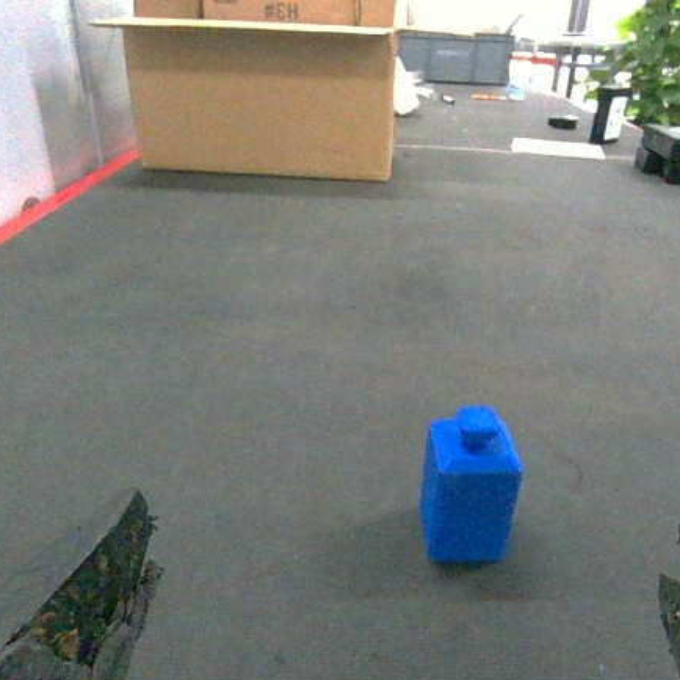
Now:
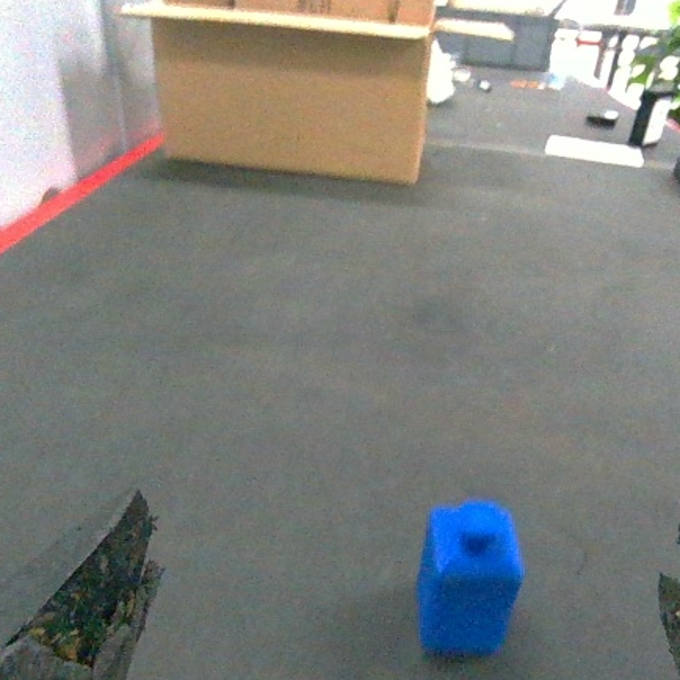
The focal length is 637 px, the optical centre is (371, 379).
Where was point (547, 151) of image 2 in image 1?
[513, 149]
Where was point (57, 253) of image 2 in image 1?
[40, 252]
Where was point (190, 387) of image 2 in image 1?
[182, 357]
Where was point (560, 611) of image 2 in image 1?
[560, 522]
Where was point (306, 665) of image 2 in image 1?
[317, 580]
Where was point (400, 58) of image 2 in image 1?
[366, 59]
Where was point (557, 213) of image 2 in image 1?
[527, 200]
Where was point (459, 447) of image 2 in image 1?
[450, 393]
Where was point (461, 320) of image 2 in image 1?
[442, 290]
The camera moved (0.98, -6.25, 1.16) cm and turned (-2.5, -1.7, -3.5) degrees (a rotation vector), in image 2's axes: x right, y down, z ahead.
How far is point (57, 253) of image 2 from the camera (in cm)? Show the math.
Match in image 1: (40, 252)
Lens distortion: small
Corrected for the turn = (40, 252) rotated by (2.5, 1.7, 3.5) degrees = (69, 206)
Disparity in y = 206 - 253 = -47 px
Pixels from centre = 206 - 379 = -173 px
Depth = (focal length * move down - pixels from centre * move ahead) / disparity = (637 * (-6.25) - (-173) * 1.16) / (-47) = (-3981.25 - (-200.68)) / (-47) = -3780.57 / (-47) = 80.4 cm
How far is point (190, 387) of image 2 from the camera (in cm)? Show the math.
Match in image 1: (182, 357)
Lens distortion: small
Corrected for the turn = (182, 357) rotated by (2.5, 1.7, 3.5) degrees = (204, 319)
Disparity in y = 319 - 387 = -68 px
Pixels from centre = 319 - 379 = -60 px
Depth = (focal length * move down - pixels from centre * move ahead) / disparity = (637 * (-6.25) - (-60) * 1.16) / (-68) = (-3981.25 - (-69.6)) / (-68) = -3911.65 / (-68) = 57.5 cm
